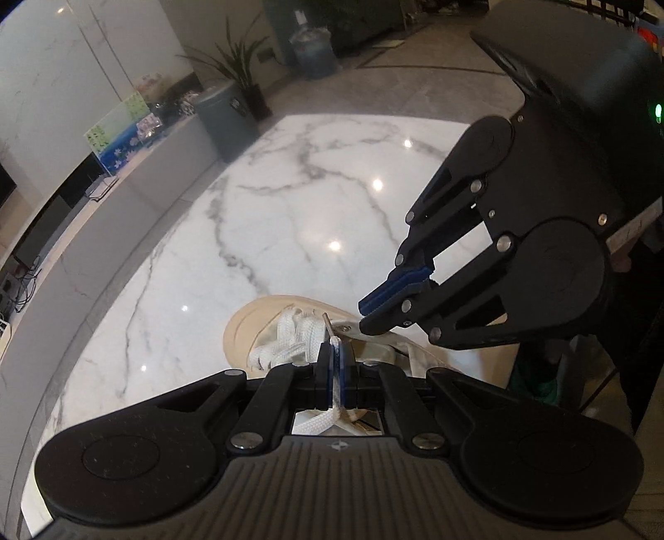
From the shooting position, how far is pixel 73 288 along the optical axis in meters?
1.044

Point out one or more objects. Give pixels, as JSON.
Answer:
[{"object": "white lace", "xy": [332, 420]}, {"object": "eyelet", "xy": [343, 327]}]

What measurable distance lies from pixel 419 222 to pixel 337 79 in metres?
2.148

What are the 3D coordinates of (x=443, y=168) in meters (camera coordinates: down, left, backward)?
(-0.063, -0.062, -0.166)

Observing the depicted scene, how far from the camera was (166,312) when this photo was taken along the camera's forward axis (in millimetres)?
402

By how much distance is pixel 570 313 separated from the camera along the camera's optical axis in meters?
0.081

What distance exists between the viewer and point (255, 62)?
174.6cm

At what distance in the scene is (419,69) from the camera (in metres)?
1.676

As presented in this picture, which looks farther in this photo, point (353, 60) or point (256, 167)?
point (353, 60)

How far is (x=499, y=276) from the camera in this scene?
0.118 meters

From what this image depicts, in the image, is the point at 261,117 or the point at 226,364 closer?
the point at 226,364

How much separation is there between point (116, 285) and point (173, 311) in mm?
1141

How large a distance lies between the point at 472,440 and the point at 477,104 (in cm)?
163.2

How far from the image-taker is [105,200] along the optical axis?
42.92 inches

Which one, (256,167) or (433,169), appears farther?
(256,167)

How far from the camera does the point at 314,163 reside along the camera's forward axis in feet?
1.673

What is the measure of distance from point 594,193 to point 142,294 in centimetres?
55.8

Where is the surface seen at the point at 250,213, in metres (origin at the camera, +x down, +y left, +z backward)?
(-0.100, 0.138, -0.474)
